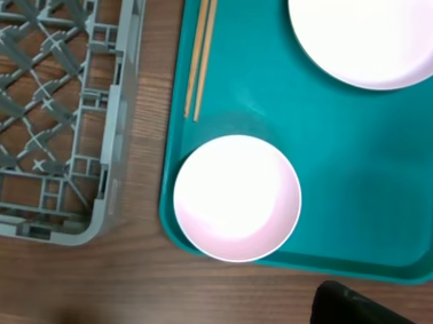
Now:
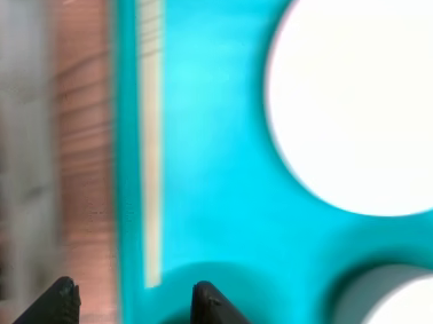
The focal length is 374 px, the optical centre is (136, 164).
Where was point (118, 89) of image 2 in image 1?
out of view
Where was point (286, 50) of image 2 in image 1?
out of view
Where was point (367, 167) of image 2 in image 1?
[354, 60]
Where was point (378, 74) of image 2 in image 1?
out of view
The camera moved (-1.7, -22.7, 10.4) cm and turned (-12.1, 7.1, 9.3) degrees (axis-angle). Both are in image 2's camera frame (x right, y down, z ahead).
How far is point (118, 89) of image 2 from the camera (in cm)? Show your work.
In image 1: out of view, so can't triangulate
Depth by eye ≈ 25.3 cm
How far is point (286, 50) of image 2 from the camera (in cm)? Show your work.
In image 1: out of view, so can't triangulate
Depth by eye ≈ 24.8 cm
